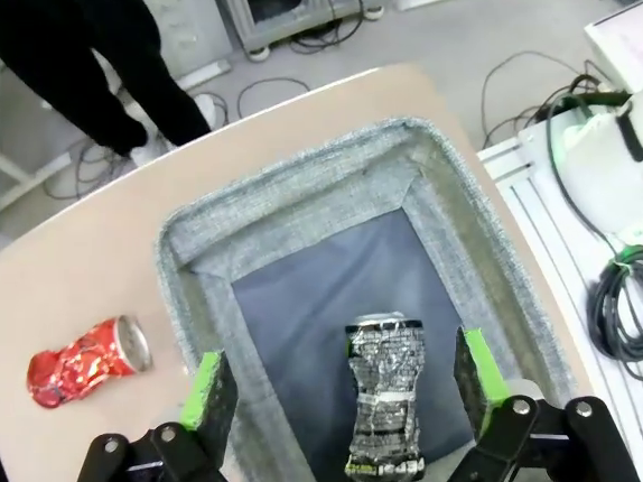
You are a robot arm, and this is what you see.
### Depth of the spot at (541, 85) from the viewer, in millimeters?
~1317mm.

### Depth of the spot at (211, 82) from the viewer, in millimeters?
~1400mm.

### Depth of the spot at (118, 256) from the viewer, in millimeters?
~357mm.

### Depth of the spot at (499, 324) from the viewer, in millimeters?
~305mm.

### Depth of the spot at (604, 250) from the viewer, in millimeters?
~438mm.

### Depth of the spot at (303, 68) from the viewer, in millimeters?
~1387mm.

